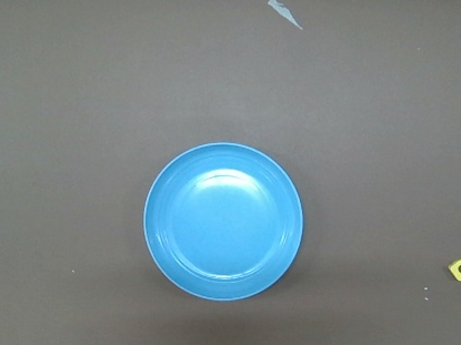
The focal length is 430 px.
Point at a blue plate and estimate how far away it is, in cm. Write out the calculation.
Location: (223, 220)
Edge pixels: (143, 221), (302, 221)
Size in pixels = 302 - 143 = 159 px
Real size ≈ 19.7 cm
Distance = focal length · real size / size in pixels = 430 · 19.7 / 159 = 53.3 cm
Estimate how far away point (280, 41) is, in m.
0.535
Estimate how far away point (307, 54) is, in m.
0.536
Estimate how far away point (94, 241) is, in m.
0.564
